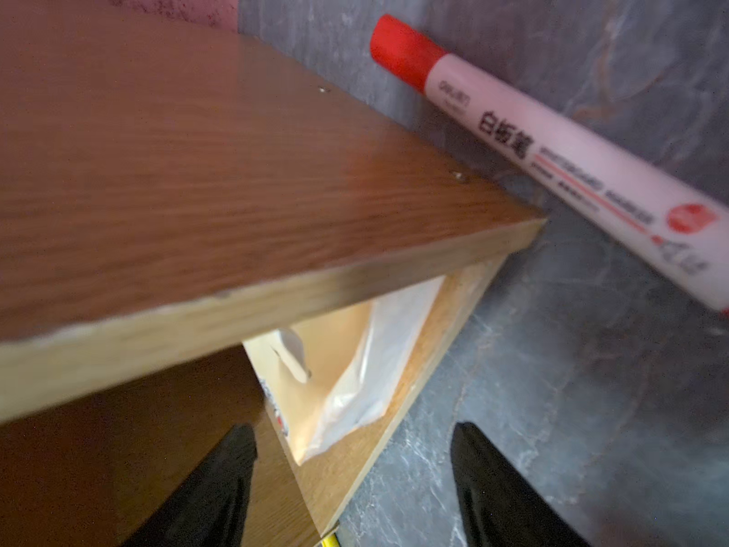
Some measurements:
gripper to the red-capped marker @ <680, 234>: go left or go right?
Easy: right.
